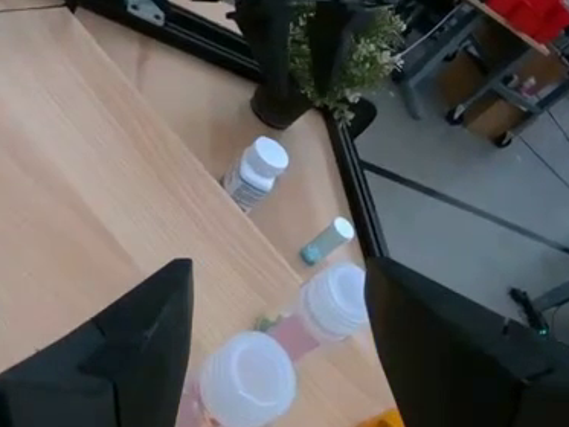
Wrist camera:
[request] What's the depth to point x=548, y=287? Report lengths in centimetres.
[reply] approximately 289.3 cm
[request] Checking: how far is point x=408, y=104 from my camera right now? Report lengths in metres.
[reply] approximately 3.258 m
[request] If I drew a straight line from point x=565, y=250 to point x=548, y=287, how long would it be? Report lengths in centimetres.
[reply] approximately 59.1 cm
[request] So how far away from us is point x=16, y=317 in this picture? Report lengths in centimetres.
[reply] approximately 19.3 cm
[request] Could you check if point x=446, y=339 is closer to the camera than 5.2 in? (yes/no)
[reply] yes
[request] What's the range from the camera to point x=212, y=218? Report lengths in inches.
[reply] approximately 11.5 in
